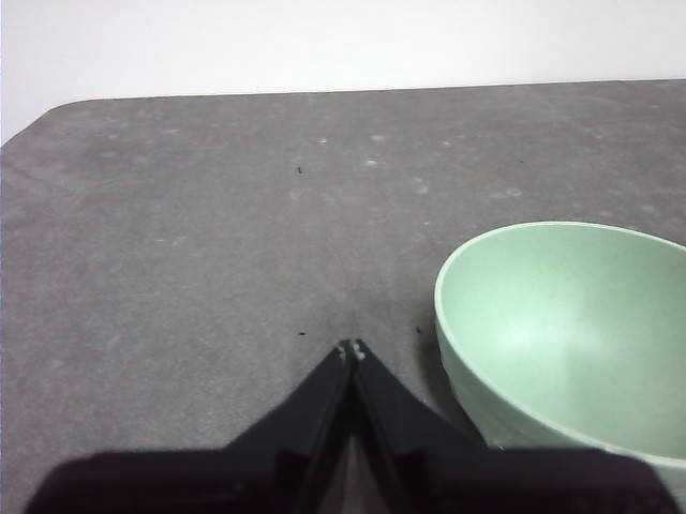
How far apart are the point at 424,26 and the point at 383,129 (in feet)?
0.670

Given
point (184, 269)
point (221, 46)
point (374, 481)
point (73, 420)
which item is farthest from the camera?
point (221, 46)

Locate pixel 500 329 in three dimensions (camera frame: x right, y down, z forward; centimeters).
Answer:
(8.5, 4.1, 27.8)

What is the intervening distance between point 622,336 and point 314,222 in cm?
25.2

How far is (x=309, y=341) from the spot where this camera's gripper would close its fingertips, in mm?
187

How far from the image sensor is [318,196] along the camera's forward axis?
0.469 metres

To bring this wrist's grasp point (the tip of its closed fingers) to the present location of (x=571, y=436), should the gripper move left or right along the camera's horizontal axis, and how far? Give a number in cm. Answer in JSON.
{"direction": "right", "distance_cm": 7.1}

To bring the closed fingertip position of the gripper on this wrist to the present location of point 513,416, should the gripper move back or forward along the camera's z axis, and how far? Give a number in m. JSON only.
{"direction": "forward", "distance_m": 0.053}

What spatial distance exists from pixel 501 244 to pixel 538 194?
0.227 metres

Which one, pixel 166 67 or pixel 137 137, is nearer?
pixel 137 137

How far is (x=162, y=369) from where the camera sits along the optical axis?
0.289m

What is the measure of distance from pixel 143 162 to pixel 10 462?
36.5 centimetres

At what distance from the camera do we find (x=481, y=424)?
0.663ft

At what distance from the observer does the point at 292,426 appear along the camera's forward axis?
0.280 ft

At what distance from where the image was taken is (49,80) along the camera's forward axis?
2.291ft

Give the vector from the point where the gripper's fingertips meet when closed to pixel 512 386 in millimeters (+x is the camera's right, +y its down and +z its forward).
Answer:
(87, 40, 142)

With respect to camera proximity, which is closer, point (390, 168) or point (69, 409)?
point (69, 409)

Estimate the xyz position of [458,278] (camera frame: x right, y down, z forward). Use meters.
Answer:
(0.055, 0.011, 0.248)

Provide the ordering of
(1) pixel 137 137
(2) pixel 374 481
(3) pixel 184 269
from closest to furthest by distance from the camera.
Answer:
(2) pixel 374 481 < (3) pixel 184 269 < (1) pixel 137 137

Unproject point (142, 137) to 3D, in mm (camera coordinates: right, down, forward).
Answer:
(-254, -146, 595)

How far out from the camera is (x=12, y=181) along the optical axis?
0.495 metres

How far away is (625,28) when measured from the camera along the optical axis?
0.733 metres

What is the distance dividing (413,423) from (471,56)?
0.753m

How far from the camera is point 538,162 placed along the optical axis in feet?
1.735

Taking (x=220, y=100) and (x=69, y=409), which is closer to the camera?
(x=69, y=409)

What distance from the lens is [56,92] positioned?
708 millimetres

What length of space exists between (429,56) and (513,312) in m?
0.564
